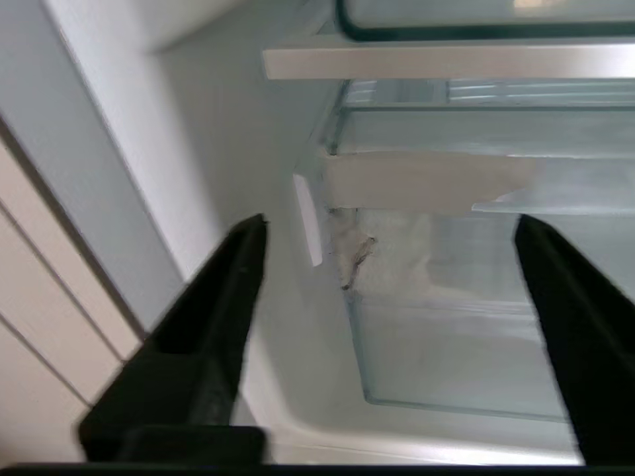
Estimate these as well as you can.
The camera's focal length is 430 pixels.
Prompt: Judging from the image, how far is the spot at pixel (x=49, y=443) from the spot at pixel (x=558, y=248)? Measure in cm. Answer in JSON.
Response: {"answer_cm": 39.3}

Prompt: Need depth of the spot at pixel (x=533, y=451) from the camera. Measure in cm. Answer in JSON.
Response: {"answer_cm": 19.6}

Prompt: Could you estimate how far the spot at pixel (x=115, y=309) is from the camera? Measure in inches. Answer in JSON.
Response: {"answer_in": 8.9}

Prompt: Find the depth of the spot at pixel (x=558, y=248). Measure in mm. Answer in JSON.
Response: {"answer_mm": 103}

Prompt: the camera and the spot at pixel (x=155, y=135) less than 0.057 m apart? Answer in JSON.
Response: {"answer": false}

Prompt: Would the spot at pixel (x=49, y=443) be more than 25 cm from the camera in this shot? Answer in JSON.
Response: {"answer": true}

